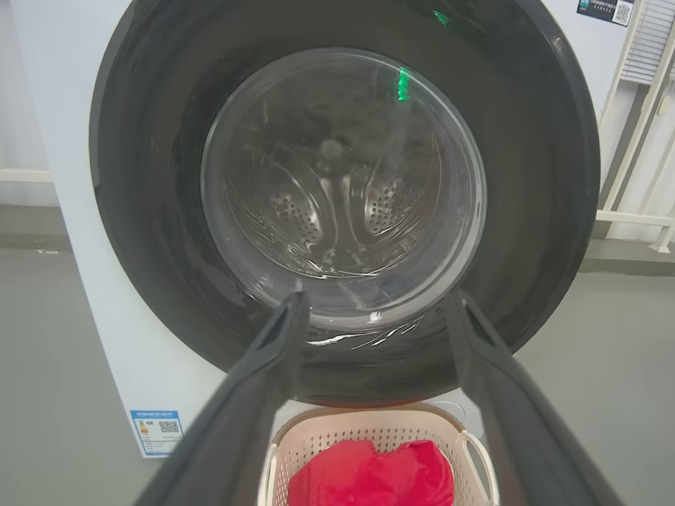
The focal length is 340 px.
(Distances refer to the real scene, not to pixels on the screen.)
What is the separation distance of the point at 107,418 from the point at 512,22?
2.641 feet

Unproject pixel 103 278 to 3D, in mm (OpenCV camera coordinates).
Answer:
(-266, 30, 415)

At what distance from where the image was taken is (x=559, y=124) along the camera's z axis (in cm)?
31.2

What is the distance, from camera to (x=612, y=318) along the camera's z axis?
1105 millimetres

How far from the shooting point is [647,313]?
1.16m

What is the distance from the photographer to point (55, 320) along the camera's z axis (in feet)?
2.66

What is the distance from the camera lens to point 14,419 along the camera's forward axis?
588 mm

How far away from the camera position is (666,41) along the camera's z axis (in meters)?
1.03

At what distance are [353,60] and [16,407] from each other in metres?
0.78

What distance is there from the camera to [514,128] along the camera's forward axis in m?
0.34

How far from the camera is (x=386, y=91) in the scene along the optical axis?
0.36 m

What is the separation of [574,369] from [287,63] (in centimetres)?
99.9

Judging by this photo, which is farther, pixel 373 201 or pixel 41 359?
pixel 41 359

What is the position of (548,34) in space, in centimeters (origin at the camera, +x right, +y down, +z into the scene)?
(17.9, -18.7, 27.3)

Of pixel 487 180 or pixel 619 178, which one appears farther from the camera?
pixel 619 178

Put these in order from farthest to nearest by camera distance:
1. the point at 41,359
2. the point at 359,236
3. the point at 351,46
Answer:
1. the point at 41,359
2. the point at 359,236
3. the point at 351,46

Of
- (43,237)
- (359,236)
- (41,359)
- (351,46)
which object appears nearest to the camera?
(351,46)

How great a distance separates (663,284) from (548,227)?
1.65 m

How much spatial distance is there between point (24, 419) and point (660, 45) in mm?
1982

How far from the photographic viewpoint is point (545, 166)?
0.34 meters

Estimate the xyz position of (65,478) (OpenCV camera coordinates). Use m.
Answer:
(-0.405, 0.336, 0.515)

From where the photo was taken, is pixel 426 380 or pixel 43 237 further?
pixel 43 237

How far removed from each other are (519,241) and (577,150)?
10.9 cm
